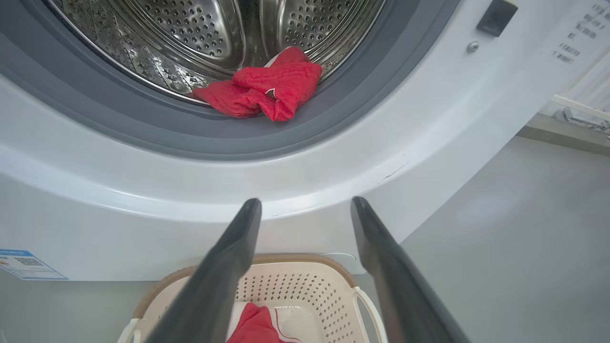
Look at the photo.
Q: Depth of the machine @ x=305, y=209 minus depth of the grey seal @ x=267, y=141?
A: Around 58 mm.
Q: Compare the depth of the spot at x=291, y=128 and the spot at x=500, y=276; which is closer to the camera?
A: The spot at x=291, y=128.
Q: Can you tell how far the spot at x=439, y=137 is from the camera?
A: Around 213 mm.
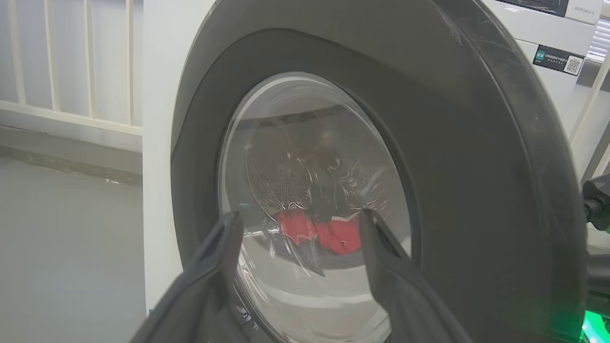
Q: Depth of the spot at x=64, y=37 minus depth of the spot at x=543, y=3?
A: Around 821 mm.
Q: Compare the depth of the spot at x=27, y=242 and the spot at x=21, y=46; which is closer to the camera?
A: The spot at x=27, y=242.
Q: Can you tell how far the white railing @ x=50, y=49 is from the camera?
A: Around 1184 mm.
